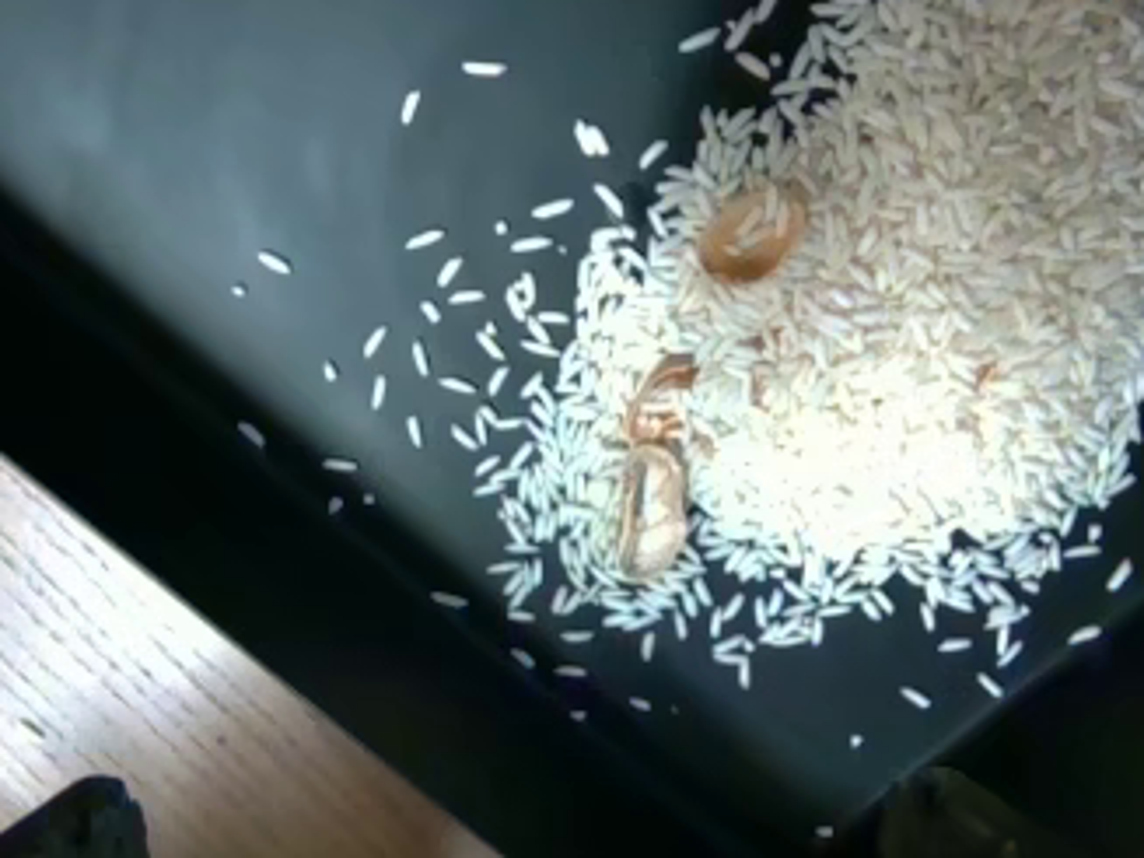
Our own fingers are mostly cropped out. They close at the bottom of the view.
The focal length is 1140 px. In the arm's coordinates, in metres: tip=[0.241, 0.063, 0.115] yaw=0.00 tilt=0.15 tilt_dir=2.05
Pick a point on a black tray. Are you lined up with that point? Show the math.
Black tray: pixel (19, 166)
Where the gripper would land: (546, 403)
Error right in the picture ≈ -0.097 m
Error up in the picture ≈ 0.041 m
Picture right, in the arm's axes = (cos(yaw), sin(yaw)) = (cos(0.00), sin(0.00)) = (1.000, 0.000)
Picture up, in the arm's axes = (-sin(yaw), cos(yaw)) = (0.000, 1.000)
Move = error right × picture right + error up × picture up = -0.097 × (1.000, 0.000) + 0.041 × (0.000, 1.000) = (-0.097, 0.041) m
Goal = tip + move = (0.241, 0.063) + (-0.097, 0.041) = (0.144, 0.104) m
Distance to move = √((-0.097)² + 0.041²) = 0.105 m
Lined up (within 0.02 m)? 0.105 ≥ 0.02, so no
